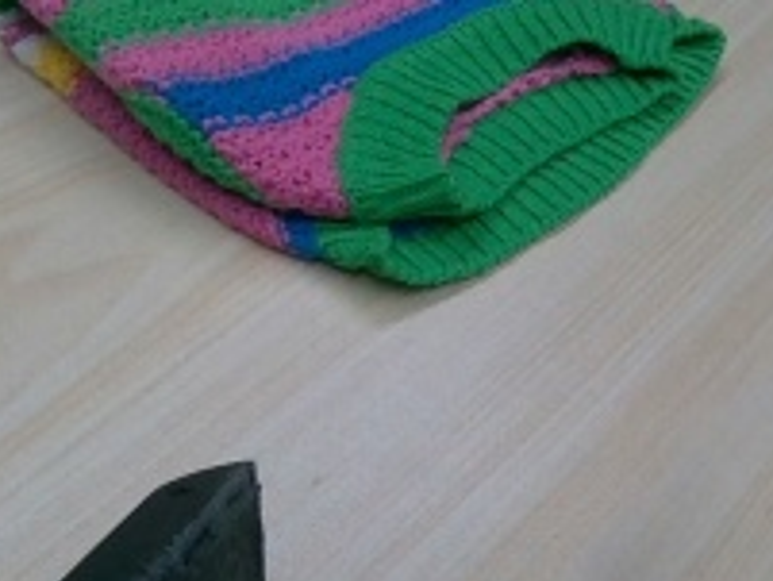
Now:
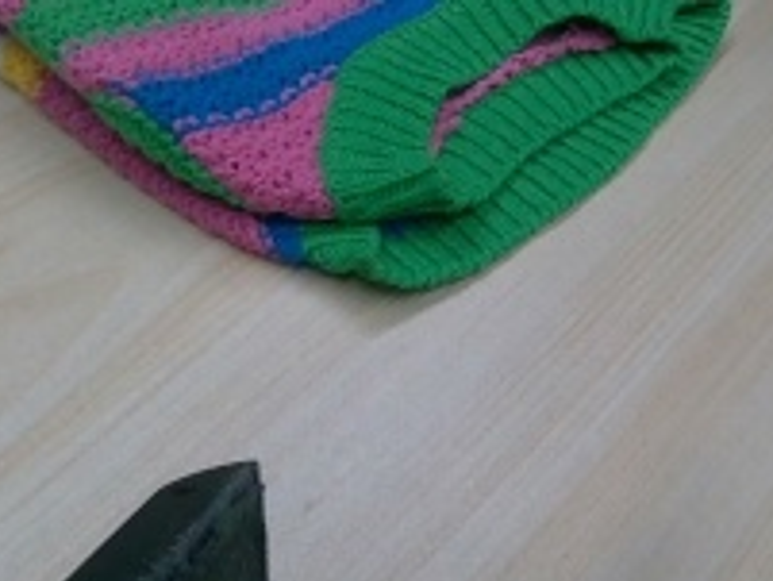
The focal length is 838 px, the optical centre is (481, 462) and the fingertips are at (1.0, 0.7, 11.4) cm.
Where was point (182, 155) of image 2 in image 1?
[209, 152]
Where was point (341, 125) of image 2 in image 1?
[357, 132]
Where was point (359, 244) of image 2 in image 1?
[371, 242]
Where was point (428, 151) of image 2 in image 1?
[439, 160]
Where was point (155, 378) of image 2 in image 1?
[175, 358]
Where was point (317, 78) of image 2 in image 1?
[336, 88]
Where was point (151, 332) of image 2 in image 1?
[173, 315]
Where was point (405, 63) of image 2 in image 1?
[419, 77]
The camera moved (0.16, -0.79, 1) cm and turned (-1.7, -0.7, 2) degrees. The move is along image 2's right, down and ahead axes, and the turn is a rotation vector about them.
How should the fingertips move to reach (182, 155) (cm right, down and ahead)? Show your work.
In image 1: (209, 152)
Lens distortion: small
Without the rotation = (209, 152) rotated by (1.7, 0.7, -2) degrees = (206, 134)
Disparity in x = 206 − 182 = 24 px
Pixels from centre = 206 − 481 = -275 px
Depth = (focal length × move right − pixels from centre × move ahead) / disparity = (838 × 0.16 − (-275) × 1) / 24 = (134.08 − (-275)) / 24 = 409.08 / 24 = 17.0 cm
Right of the camera = (x − centre x) × depth / focal length = (182 − 481) × 17.0 / 838 = -6.1 cm
Down from the camera = (y − centre y) × depth / focal length = (155 − 462) × 17.0 / 838 = -6.2 cm
From the fingertips = (right, down, depth) − fingertips = (-6.1, -6.2, 17.0) − (1.0, 0.7, 11.4) = (-7.1, -6.9, 5.6) cm
Between the fingers? no
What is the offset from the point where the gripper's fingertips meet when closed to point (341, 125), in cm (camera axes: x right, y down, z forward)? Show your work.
In image 1: (357, 132)
Lens distortion: small
Without the rotation = (357, 132) rotated by (1.7, 0.7, -2) degrees = (354, 108)
Disparity in y = 108 − 125 = -17 px
Pixels from centre = 108 − 462 = -354 px
Depth = (focal length × move down − pixels from centre × move ahead) / disparity = (838 × (-0.79) − (-354) × 1) / (-17) = (-662.02 − (-354)) / (-17) = -308.02 / (-17) = 18.1 cm
Right of the camera = (x − centre x) × depth / focal length = (341 − 481) × 18.1 / 838 = -3.0 cm
Down from the camera = (y − centre y) × depth / focal length = (125 − 462) × 18.1 / 838 = -7.3 cm
From the fingertips = (right, down, depth) − fingertips = (-3.0, -7.3, 18.1) − (1.0, 0.7, 11.4) = (-4.0, -8.0, 6.7) cm
Between the fingers? no
